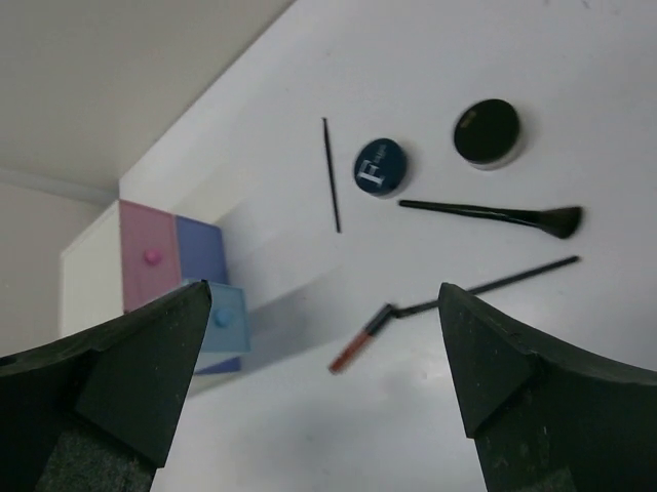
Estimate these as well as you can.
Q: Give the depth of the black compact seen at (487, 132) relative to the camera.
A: 374 millimetres or so.
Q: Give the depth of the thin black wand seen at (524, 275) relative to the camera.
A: 353 millimetres or so.
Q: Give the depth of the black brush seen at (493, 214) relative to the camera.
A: 375 millimetres or so.
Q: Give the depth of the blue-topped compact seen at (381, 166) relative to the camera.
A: 441 millimetres or so.
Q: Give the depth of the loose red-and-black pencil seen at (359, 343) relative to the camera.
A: 435 millimetres or so.
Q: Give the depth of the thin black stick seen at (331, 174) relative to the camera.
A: 515 millimetres or so.
